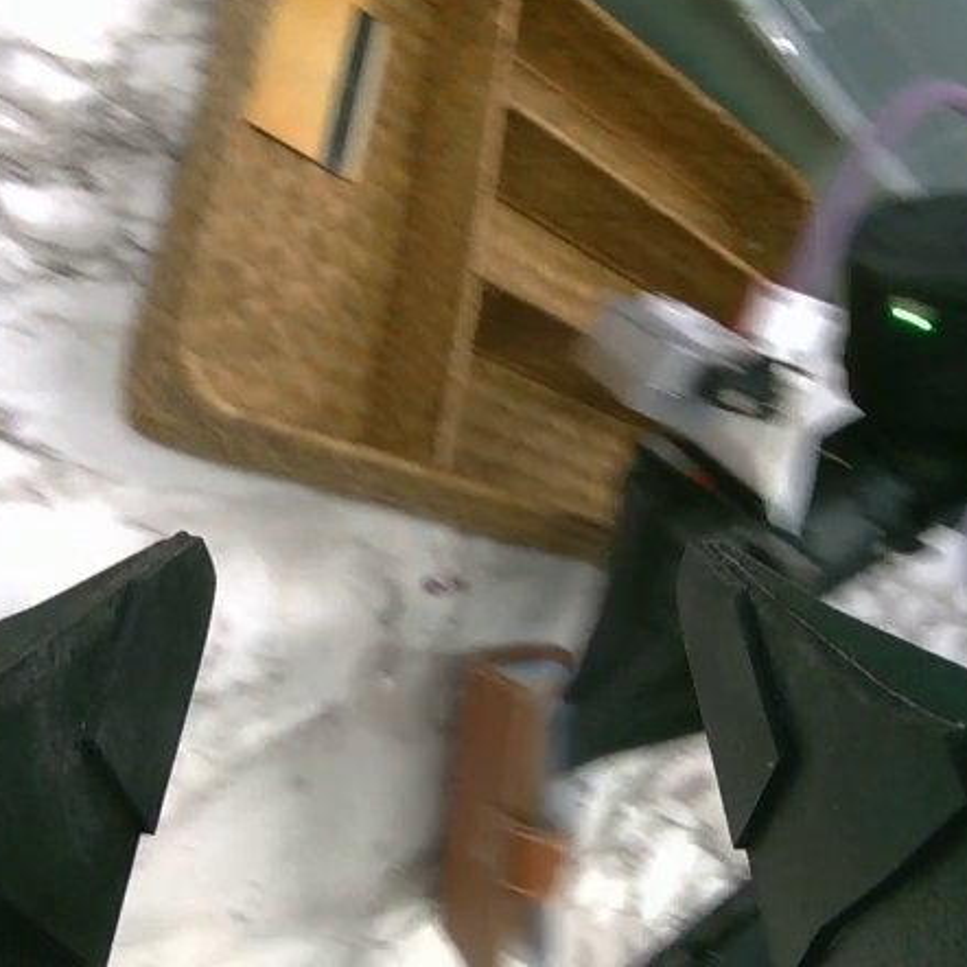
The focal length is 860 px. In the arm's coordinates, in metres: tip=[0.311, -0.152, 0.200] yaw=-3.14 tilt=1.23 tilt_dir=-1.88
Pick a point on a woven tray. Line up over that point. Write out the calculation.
Woven tray: pixel (355, 338)
Where the gripper would land: (102, 607)
Gap right in the image ≈ 0.090 m
Gap up in the image ≈ 0.117 m
Image right, in the arm's axes = (cos(yaw), sin(yaw)) = (cos(-3.14), sin(-3.14)) = (-1.000, -0.002)
Image up, in the arm's axes = (-sin(yaw), cos(yaw)) = (0.002, -1.000)
Move = gap right * image right + gap up * image up = 0.090 * (-1.000, -0.002) + 0.117 * (0.002, -1.000) = (-0.090, -0.117) m
New position = tip + move = (0.311, -0.152) + (-0.090, -0.117) = (0.221, -0.269) m
Distance to move = sqrt((-0.090)^2 + (-0.117)^2) = 0.148 m
Lined up before the move (within 0.02 m)? 0.148 >= 0.02, so no
